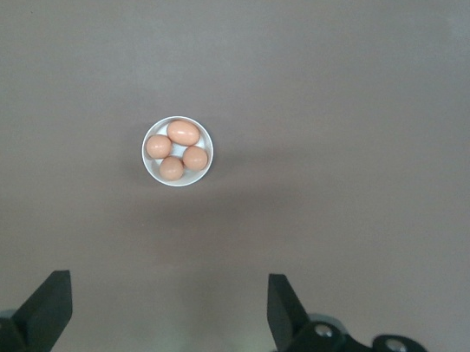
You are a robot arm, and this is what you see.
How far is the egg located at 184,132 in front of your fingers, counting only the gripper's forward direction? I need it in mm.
406 millimetres
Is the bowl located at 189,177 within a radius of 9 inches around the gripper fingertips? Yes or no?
No
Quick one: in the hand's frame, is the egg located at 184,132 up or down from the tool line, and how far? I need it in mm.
Up: 58 millimetres
